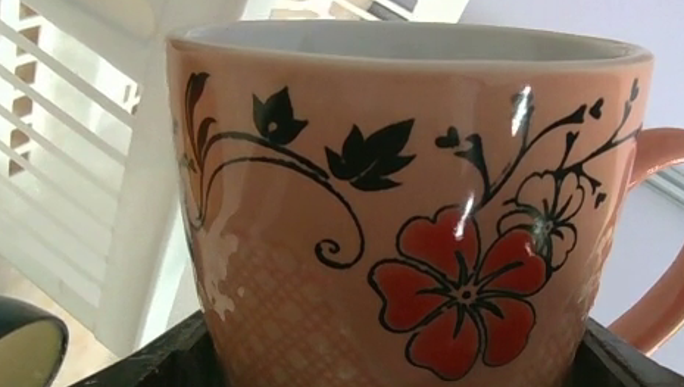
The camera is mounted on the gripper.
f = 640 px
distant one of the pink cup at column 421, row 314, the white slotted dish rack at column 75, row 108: The white slotted dish rack
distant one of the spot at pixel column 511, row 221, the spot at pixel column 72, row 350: The spot at pixel column 72, row 350
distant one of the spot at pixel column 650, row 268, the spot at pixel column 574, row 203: The spot at pixel column 650, row 268
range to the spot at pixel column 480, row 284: 0.085 meters
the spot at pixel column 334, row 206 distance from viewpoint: 0.081 meters
